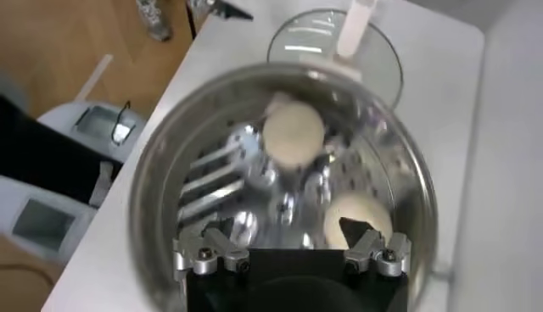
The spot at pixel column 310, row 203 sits 34.2 centimetres from the camera.
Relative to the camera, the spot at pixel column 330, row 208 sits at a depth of 32.3 centimetres.
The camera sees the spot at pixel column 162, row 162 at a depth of 30.1 centimetres.
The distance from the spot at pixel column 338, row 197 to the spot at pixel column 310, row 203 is 3.6 centimetres.
